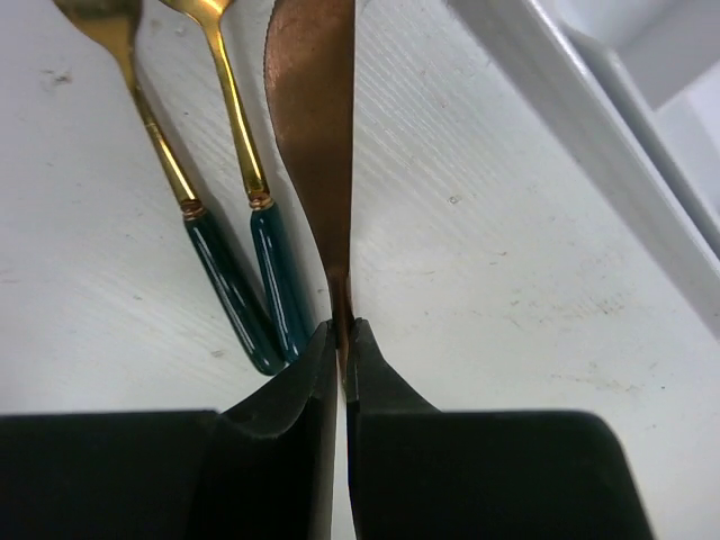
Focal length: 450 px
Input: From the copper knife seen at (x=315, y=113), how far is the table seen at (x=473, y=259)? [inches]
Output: The estimated distance from the table seen at (x=473, y=259) to the copper knife seen at (x=315, y=113) is 3.3 in.
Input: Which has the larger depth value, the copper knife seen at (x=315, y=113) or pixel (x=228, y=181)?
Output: Comparing how far the copper knife seen at (x=315, y=113) and pixel (x=228, y=181) are from the camera, the farther is pixel (x=228, y=181).
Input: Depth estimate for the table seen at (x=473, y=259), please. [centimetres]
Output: The estimated depth of the table seen at (x=473, y=259) from the camera is 17.2 cm.
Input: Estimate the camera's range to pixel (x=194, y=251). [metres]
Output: From the viewpoint of this photo, pixel (x=194, y=251) is 0.166 m away.
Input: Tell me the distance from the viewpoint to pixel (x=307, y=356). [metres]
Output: The camera is separated from pixel (x=307, y=356) by 0.109 m.
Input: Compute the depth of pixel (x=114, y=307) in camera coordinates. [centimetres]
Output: Pixel (x=114, y=307) is at a depth of 18.2 cm.
